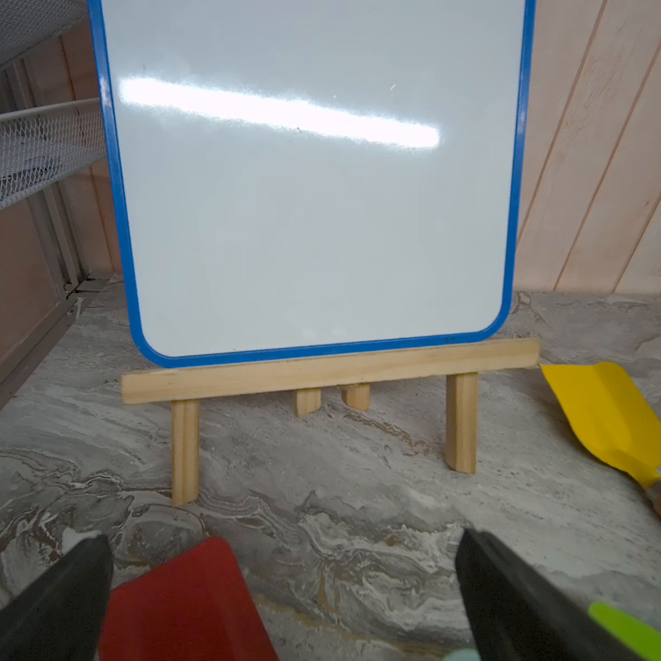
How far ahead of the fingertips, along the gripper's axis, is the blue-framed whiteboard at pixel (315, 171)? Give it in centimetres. Roughly 11.9 centimetres ahead of the tips.
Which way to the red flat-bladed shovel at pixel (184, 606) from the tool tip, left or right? The answer is left.
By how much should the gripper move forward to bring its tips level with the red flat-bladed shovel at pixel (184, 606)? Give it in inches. The red flat-bladed shovel at pixel (184, 606): 1.6 inches.
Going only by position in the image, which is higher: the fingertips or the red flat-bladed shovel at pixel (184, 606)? In the image, the fingertips appear higher than the red flat-bladed shovel at pixel (184, 606).
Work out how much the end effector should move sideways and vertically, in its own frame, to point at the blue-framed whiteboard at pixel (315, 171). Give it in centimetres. It's 1.4 centimetres to the right and 7.6 centimetres up.
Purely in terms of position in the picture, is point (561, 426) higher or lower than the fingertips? In the picture, point (561, 426) appears higher than the fingertips.
